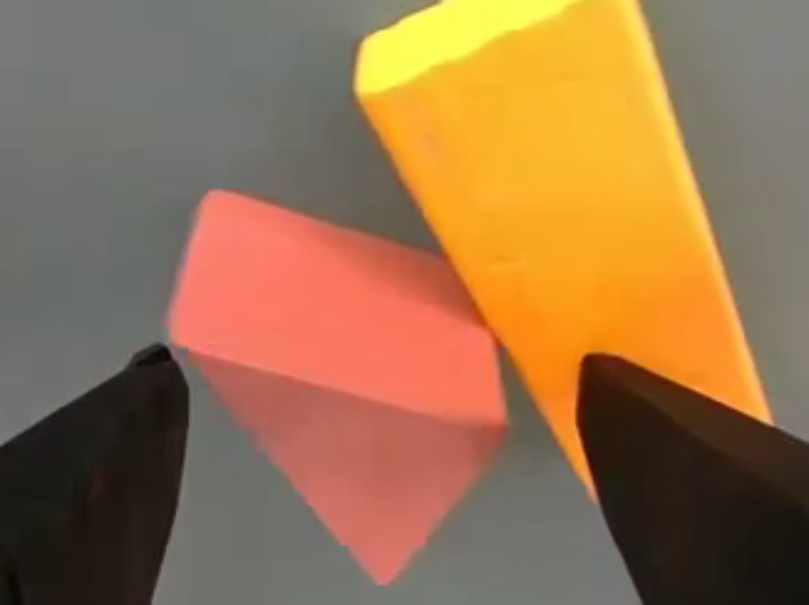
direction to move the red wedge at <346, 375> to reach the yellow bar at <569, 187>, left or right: right
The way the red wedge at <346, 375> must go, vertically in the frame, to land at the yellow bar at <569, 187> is up.
